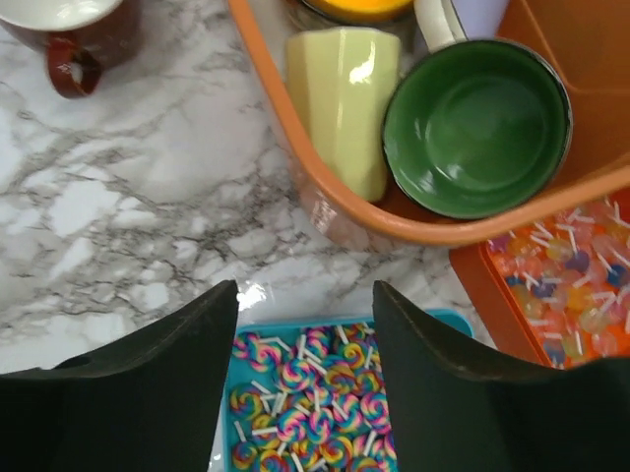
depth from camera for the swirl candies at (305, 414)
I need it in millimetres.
Its depth is about 293 mm.

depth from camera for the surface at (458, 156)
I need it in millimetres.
Its depth is about 251 mm.

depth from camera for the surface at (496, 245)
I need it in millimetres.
Its depth is about 350 mm.

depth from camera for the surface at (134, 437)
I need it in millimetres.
Its depth is about 70 mm.

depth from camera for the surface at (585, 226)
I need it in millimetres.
Its depth is about 365 mm.

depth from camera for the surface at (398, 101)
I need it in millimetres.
Its depth is about 232 mm.

